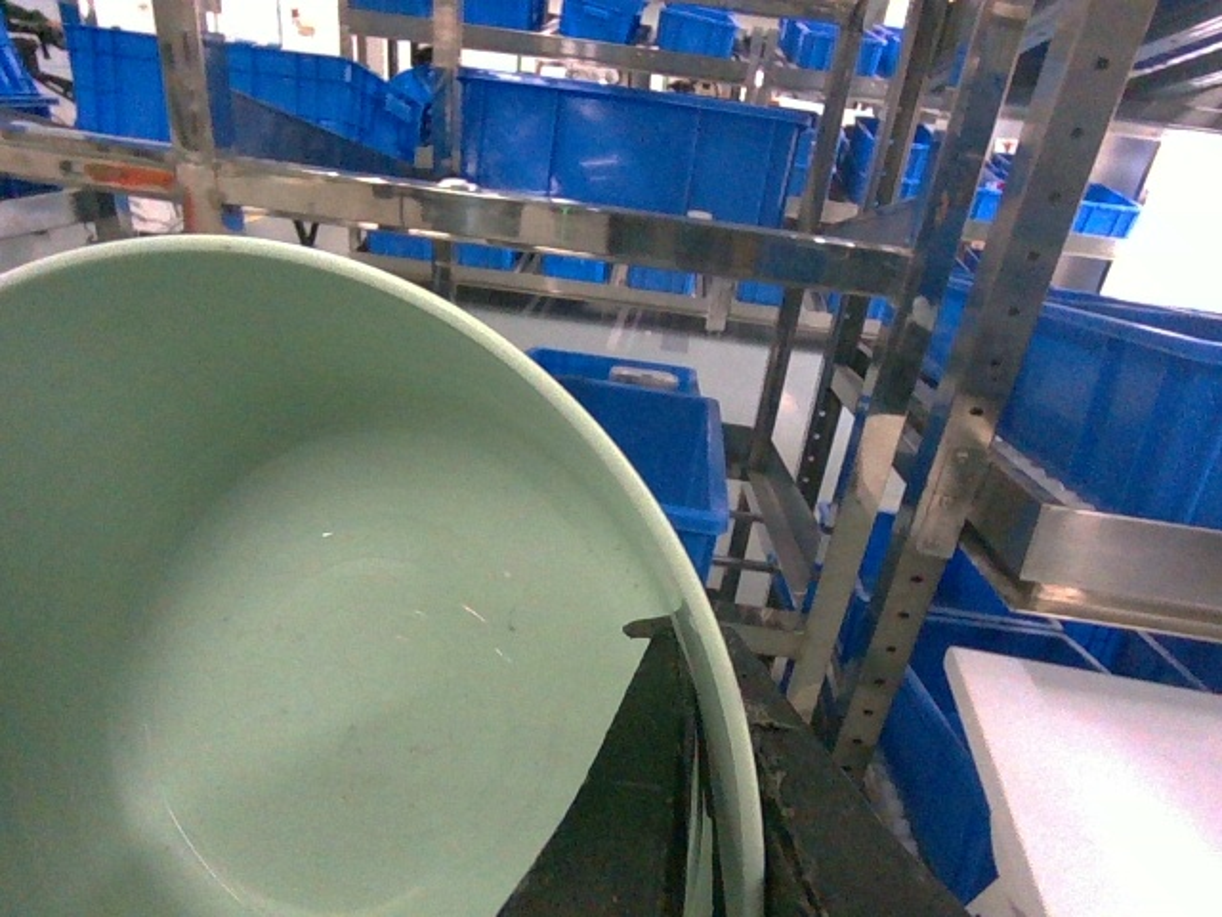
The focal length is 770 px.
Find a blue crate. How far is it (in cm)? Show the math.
Position in the image: (558, 138)
Endpoints: (465, 126), (789, 169)
Size in pixels = √((789 − 465)² + (169 − 126)²) = 327 px
True size ≈ 43.0 cm
Distance from the camera = focal length × true size / size in pixels = 770 × 43.0 / 327 = 101.3 cm
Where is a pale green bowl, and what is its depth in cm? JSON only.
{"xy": [329, 562], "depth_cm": 11.8}
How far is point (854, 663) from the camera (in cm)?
92.5
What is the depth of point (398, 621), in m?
0.116
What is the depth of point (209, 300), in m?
0.084
